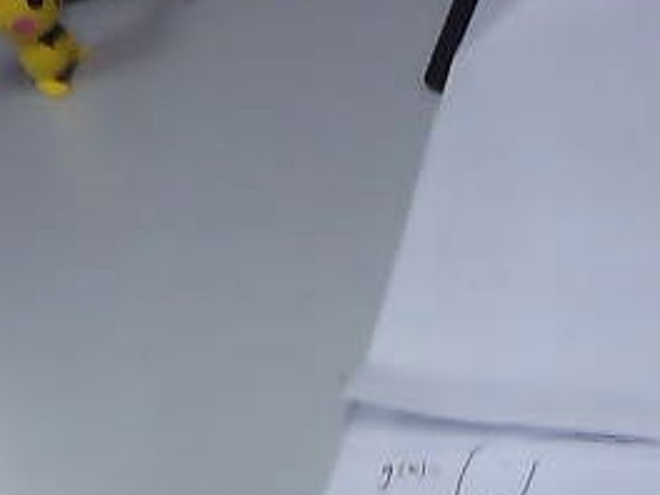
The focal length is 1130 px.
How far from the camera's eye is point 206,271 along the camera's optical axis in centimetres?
32.8

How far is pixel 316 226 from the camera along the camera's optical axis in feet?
1.087

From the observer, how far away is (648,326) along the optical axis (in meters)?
0.271

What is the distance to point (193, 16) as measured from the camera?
0.452 meters

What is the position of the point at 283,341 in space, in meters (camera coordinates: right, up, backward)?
(-0.012, -0.025, -0.296)

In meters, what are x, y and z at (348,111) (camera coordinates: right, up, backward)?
(0.006, 0.044, -0.374)

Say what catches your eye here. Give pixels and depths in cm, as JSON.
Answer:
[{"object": "bright yellow doll", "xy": [28, 11], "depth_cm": 40.9}]

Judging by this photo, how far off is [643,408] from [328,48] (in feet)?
0.658

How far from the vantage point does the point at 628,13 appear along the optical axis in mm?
373

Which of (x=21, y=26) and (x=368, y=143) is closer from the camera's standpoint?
(x=368, y=143)

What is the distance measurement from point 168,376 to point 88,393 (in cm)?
2.2

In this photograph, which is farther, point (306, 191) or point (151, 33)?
point (151, 33)

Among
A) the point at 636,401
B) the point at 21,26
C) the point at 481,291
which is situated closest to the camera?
the point at 636,401

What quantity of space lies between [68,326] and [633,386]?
15.8 cm

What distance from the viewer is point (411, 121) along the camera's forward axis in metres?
0.361

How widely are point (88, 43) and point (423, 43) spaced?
0.142 m

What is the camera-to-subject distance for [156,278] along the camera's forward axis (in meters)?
0.330

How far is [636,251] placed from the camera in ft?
0.953
